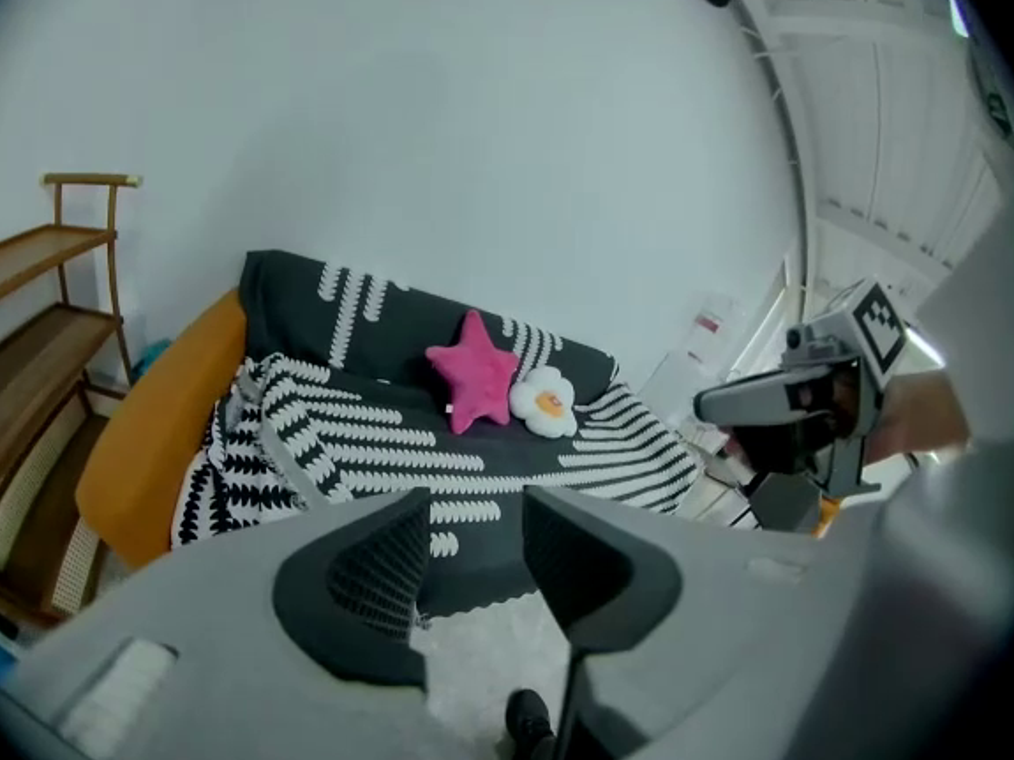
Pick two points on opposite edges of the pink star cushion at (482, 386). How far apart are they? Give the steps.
Real span ≈ 30.2 cm
Endpoints: (462, 330), (494, 420)
Span in pixels = sqrt((494 - 462)^2 + (420 - 330)^2) = 96 px
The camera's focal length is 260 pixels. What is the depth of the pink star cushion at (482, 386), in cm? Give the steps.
Depth = focal length * real span / span in pixels = 260 * 30.2 / 96 = 81.8 cm
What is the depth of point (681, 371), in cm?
155.5
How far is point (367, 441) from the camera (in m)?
0.578
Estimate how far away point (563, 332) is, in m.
1.144
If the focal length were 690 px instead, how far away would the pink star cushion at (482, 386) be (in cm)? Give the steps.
Depth = focal length * real span / span in pixels = 690 * 30.2 / 96 = 217.1 cm
